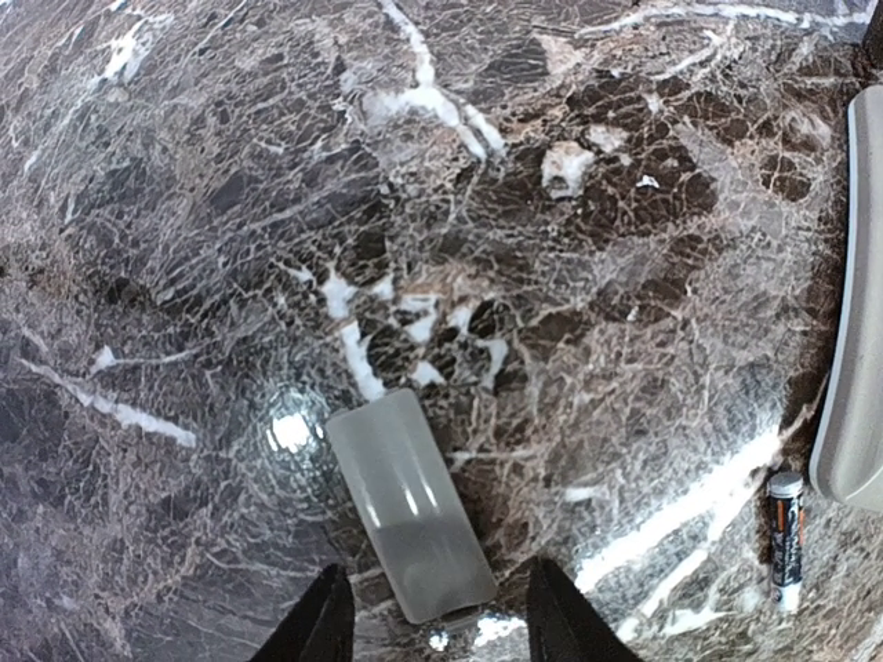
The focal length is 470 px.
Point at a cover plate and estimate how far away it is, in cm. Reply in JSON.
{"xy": [410, 505], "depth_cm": 10.7}
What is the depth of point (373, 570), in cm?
11.2
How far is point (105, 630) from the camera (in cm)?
11.9
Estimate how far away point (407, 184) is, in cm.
11.6
